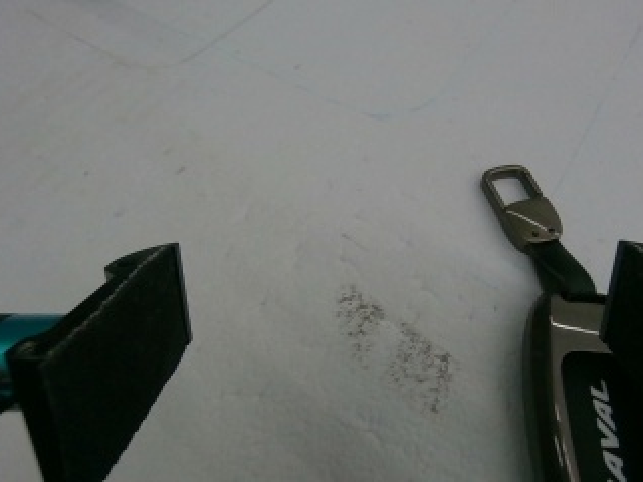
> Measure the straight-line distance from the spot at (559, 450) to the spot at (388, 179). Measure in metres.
0.12 m
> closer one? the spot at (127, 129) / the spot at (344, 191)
the spot at (344, 191)
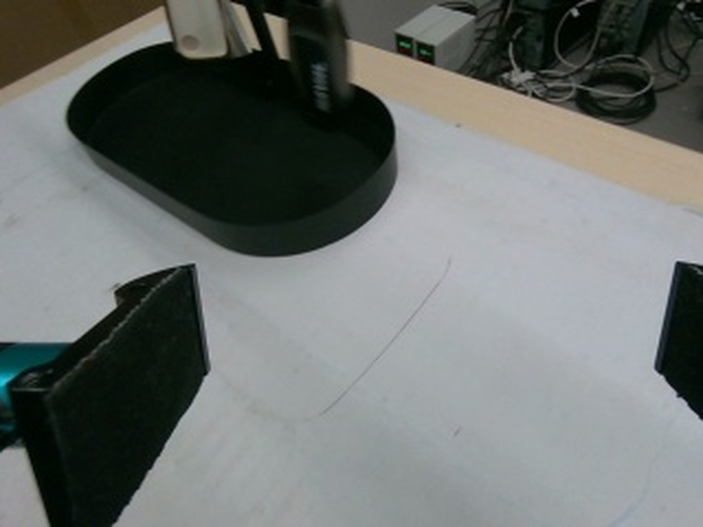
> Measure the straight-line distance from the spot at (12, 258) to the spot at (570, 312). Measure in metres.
0.36 m
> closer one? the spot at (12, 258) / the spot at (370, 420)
the spot at (370, 420)
